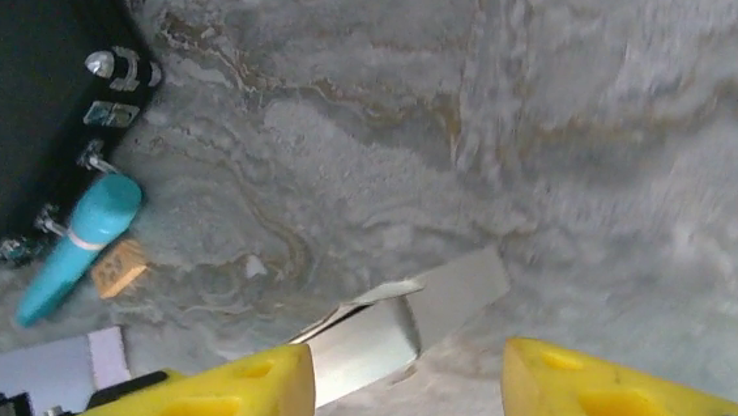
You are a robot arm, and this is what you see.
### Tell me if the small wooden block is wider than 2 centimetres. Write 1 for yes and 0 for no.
1

